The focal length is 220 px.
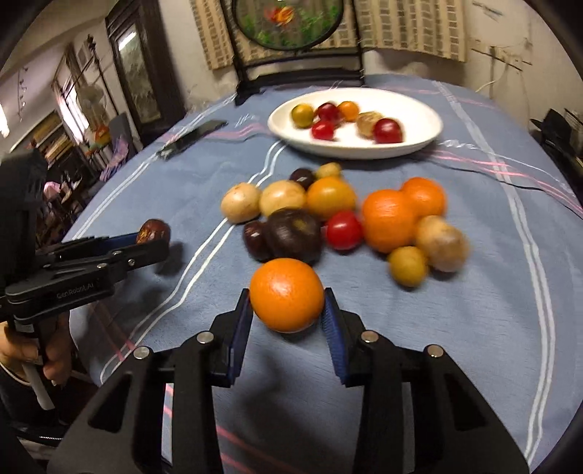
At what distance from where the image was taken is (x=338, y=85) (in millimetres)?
509

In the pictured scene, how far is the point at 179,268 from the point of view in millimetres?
186

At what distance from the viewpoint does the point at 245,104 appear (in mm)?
510

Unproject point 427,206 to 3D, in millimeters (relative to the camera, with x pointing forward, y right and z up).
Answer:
(146, 106, 24)

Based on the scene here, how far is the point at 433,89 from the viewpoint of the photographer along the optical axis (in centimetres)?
39.2

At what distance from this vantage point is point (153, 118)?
1.339 m

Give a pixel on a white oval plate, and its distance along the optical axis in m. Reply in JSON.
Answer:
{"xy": [419, 141], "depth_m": 0.197}

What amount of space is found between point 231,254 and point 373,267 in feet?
0.379

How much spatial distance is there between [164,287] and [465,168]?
1.145 ft

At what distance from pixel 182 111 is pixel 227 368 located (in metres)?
1.789

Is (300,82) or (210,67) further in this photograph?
(210,67)

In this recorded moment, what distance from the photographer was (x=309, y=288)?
0.102m

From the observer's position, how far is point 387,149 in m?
0.202

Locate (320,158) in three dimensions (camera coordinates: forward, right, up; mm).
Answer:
(258, 38, 96)

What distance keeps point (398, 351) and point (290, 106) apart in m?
0.386

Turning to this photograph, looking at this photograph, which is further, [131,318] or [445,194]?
[445,194]

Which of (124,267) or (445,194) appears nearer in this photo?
(124,267)

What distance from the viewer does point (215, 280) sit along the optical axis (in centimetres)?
17.3
